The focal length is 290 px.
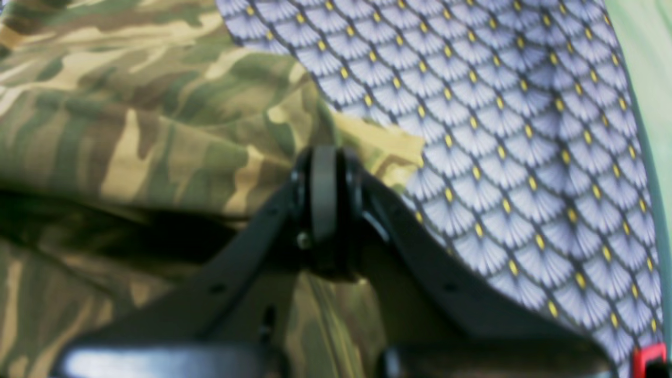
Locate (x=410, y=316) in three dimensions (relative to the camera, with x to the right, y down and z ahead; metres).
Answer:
(0.017, 0.030, 0.067)

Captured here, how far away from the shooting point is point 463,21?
0.232 m

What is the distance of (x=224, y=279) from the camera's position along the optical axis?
6.1 cm

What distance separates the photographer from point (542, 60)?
0.734 ft

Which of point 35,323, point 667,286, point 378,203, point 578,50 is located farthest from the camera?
point 578,50

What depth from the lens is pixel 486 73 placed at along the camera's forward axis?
22.0 cm

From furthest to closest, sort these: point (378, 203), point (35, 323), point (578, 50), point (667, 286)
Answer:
point (578, 50)
point (667, 286)
point (35, 323)
point (378, 203)

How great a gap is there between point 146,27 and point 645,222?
357 mm

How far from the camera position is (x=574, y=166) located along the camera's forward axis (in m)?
0.197

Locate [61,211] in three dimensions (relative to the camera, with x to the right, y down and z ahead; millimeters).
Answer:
(-140, 11, 145)

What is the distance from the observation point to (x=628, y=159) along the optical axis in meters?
0.202

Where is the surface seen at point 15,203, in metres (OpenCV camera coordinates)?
(-0.161, 0.007, 0.141)

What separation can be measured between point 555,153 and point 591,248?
0.066 metres

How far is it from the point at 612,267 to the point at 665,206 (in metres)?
0.069

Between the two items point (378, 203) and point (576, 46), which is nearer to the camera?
point (378, 203)

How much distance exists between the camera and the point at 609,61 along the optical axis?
0.744 feet

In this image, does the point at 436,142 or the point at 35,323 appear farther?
the point at 436,142

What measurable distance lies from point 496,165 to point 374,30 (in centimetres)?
13.7

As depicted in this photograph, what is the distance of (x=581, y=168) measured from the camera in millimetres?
196

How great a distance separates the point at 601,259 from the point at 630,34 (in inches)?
8.03

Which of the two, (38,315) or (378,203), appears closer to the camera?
(378,203)

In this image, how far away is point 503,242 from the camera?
0.595 feet

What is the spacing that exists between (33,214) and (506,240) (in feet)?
0.869
